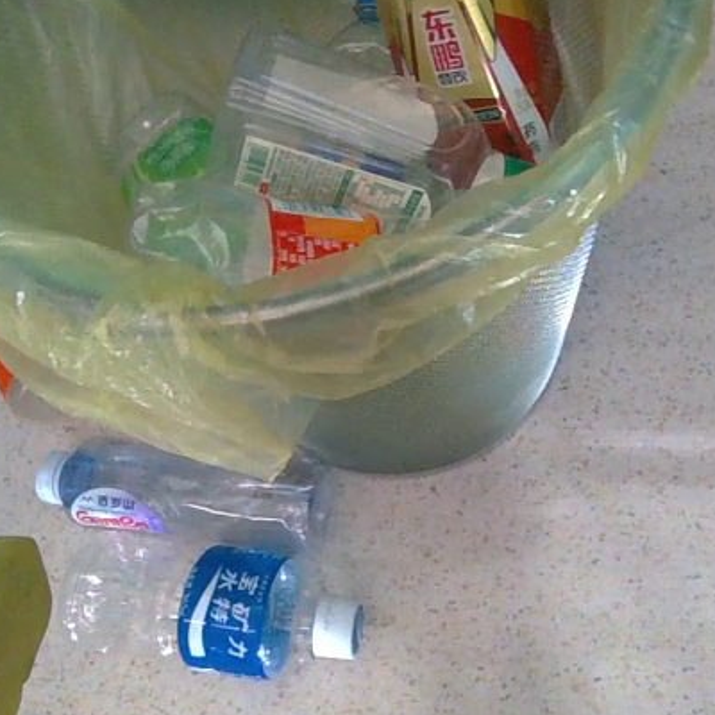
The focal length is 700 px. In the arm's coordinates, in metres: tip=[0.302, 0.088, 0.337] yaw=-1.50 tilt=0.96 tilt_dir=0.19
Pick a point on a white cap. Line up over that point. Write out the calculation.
White cap: at (338, 617)
Where the gripper would land: (493, 656)
Offset right in the image ≈ -0.075 m
Offset up in the image ≈ 0.017 m
Image right, in the arm's axes = (cos(yaw), sin(yaw)) = (cos(-1.50), sin(-1.50)) = (0.071, -0.997)
Image up, in the arm's axes = (-sin(yaw), cos(yaw)) = (0.997, 0.071)
Move = offset right × image right + offset up × image up = -0.075 × (0.071, -0.997) + 0.017 × (0.997, 0.071) = (0.012, 0.076) m
New position = tip + move = (0.302, 0.088) + (0.012, 0.076) = (0.314, 0.164) m
Distance to move = √(0.012² + 0.076²) = 0.077 m
Lined up to begin with (within 0.02 m)? 0.077 ≥ 0.02, so no
